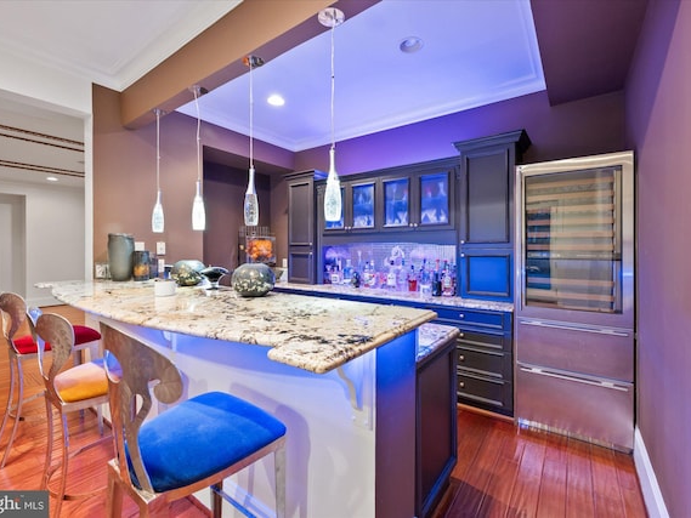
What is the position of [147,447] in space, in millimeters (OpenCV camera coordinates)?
(-549, 525, 911)

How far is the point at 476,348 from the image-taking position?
259cm

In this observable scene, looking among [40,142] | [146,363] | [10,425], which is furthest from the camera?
[40,142]

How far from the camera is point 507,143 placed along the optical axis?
2558 millimetres

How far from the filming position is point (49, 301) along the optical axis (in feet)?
24.7

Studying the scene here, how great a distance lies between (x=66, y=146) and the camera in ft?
14.6

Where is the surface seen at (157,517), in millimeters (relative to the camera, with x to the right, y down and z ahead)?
(-889, 1227, 1549)

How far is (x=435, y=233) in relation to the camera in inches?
123

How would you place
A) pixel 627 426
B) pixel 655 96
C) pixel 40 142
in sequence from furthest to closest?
pixel 40 142
pixel 627 426
pixel 655 96

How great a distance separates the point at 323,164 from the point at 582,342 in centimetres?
347

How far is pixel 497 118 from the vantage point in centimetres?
303

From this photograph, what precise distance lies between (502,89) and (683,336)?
252cm

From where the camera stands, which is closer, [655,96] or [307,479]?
[307,479]

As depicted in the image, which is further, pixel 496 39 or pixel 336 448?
pixel 496 39

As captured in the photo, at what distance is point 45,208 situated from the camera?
7.12m

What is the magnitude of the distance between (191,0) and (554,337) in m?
3.27

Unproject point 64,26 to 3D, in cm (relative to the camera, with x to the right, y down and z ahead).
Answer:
(-192, -160, 227)

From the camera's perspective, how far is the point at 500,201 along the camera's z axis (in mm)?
2623

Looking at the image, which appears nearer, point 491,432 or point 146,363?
point 146,363

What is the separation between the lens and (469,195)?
2785 millimetres

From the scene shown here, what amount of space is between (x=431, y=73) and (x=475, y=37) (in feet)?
1.65

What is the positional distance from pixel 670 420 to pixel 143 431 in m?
2.01

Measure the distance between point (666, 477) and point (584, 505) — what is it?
0.43 m
